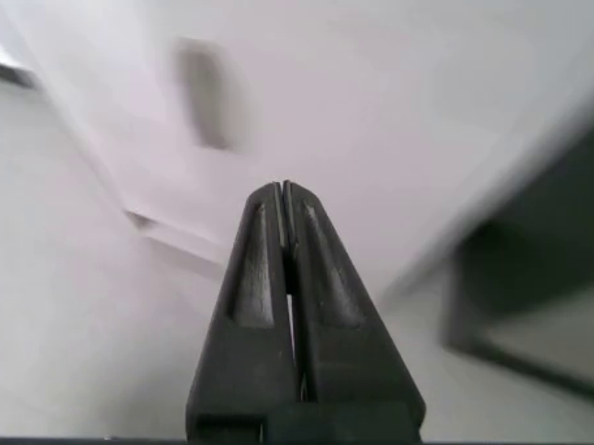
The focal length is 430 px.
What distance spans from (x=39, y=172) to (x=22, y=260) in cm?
25.0

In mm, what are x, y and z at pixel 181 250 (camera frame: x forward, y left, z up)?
(985, 274, -66)

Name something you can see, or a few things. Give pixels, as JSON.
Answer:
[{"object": "grey door handle", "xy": [206, 77]}]

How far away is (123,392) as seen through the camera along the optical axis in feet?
2.851

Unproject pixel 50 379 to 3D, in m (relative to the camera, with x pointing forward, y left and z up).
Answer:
(0.871, 0.535, -0.342)

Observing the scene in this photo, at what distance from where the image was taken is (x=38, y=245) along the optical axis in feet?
3.230

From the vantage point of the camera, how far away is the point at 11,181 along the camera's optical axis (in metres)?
1.056

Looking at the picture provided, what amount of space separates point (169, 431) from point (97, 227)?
50.5 cm

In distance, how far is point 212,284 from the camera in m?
0.944

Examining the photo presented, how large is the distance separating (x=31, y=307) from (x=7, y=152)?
463 millimetres

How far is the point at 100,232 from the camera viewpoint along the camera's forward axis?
1.005 m

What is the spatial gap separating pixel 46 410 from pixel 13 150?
0.695 meters

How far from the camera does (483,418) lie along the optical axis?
879mm

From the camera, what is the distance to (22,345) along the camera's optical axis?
89.2cm

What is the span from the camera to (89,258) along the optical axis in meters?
0.976
